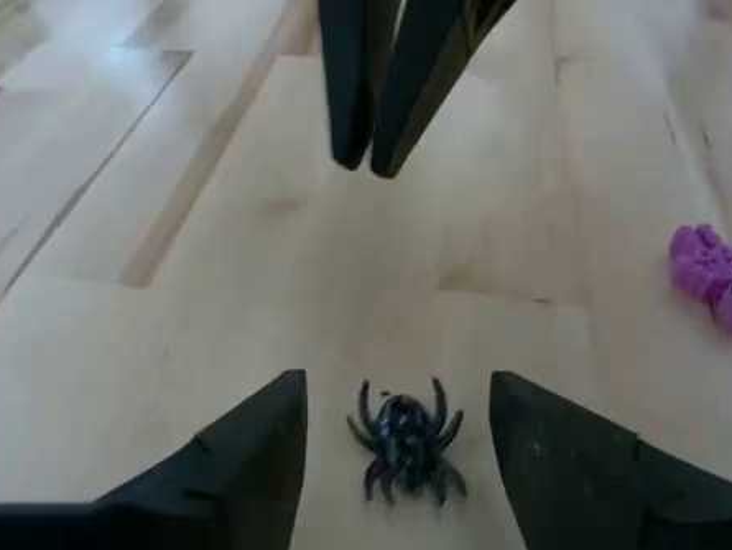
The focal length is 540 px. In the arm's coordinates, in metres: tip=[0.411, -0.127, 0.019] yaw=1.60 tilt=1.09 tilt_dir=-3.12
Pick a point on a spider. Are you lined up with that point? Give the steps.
Spider: at (400, 437)
Spot straight below the gripper: (394, 443)
Error right in the image ≈ 0.001 m
Error up in the image ≈ 0.002 m
Image right, in the arm's axes = (cos(yaw), sin(yaw)) = (cos(1.60), sin(1.60)) = (-0.029, 1.000)
Image up, in the arm's axes = (-sin(yaw), cos(yaw)) = (-1.000, -0.029)
Move = error right × image right + error up × image up = 0.001 × (-0.029, 1.000) + 0.002 × (-1.000, -0.029) = (-0.002, 0.001) m
New position = tip + move = (0.411, -0.127) + (-0.002, 0.001) = (0.409, -0.126) m
Distance to move = √((-0.002)² + 0.001²) = 0.002 m
Lined up (within 0.02 m)? 0.002 < 0.02, so yes
